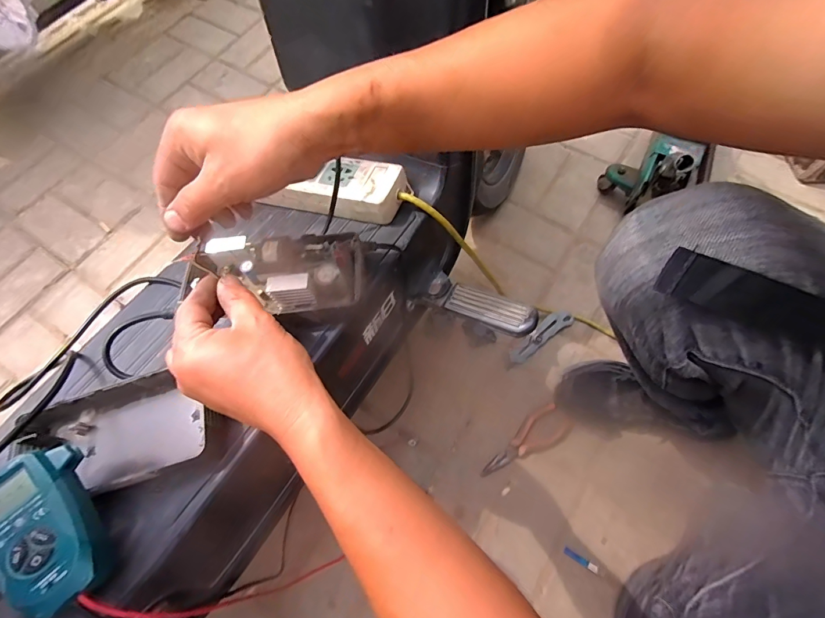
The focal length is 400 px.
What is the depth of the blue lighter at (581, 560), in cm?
58.2
